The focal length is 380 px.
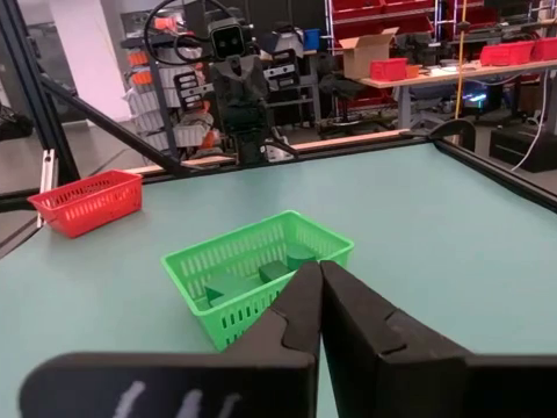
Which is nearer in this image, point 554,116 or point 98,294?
point 98,294

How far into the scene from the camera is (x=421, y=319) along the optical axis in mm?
314

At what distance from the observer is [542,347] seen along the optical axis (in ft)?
0.888

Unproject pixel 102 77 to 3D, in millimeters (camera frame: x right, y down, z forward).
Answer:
(-1793, -1344, 3815)

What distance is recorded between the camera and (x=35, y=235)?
1.929 feet

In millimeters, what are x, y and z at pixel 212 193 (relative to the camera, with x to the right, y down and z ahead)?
(-113, -27, 651)

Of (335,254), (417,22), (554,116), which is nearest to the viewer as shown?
(335,254)

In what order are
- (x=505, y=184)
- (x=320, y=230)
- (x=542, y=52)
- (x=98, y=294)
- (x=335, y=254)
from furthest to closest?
(x=542, y=52) > (x=505, y=184) > (x=98, y=294) > (x=320, y=230) > (x=335, y=254)

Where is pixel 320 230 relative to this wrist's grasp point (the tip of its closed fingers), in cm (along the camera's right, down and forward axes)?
(3.0, 0.2, 25.7)

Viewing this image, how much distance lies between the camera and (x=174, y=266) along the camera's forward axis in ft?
1.159

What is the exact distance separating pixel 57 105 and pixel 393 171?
1.988ft

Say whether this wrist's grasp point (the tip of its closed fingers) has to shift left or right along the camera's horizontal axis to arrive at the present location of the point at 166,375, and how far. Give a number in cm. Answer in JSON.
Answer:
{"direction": "left", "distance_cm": 2.2}

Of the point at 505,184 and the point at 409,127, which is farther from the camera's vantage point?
the point at 409,127

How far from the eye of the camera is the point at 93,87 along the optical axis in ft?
12.580

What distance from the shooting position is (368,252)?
0.420 m

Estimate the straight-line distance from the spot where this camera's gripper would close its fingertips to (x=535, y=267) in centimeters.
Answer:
34.2

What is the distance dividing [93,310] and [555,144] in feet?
9.846

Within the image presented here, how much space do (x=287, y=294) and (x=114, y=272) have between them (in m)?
0.429

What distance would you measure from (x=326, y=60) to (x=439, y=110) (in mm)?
1165

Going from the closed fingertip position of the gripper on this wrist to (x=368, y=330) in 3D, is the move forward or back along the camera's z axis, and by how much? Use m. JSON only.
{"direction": "back", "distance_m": 0.044}

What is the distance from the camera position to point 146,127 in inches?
106.42

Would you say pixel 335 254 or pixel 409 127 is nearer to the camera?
pixel 335 254

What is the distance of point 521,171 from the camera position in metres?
2.597

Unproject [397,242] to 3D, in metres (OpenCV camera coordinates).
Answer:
(0.138, 0.038, 0.431)

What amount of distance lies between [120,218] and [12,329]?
246mm

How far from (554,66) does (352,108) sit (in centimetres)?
192.2

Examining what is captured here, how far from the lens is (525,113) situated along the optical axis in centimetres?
340.8
